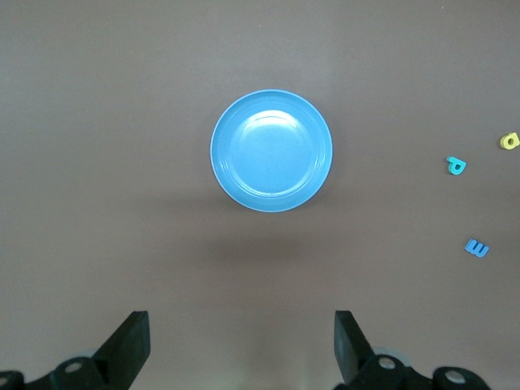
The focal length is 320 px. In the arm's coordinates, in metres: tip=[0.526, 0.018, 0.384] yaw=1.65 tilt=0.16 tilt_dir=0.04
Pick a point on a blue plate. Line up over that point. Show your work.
Blue plate: pixel (271, 142)
Going straight down, the gripper lands at: (257, 179)
Offset right in the image ≈ 0.025 m
Offset up in the image ≈ 0.061 m
Image right, in the arm's axes = (cos(yaw), sin(yaw)) = (cos(1.65), sin(1.65)) = (-0.079, 0.997)
Image up, in the arm's axes = (-sin(yaw), cos(yaw)) = (-0.997, -0.079)
Move = offset right * image right + offset up * image up = 0.025 * (-0.079, 0.997) + 0.061 * (-0.997, -0.079) = (-0.063, 0.020) m
New position = tip + move = (0.526, 0.018) + (-0.063, 0.020) = (0.463, 0.038) m
Distance to move = sqrt((-0.063)^2 + 0.020^2) = 0.066 m
Lined up to begin with (within 0.02 m)? 0.066 >= 0.02, so no
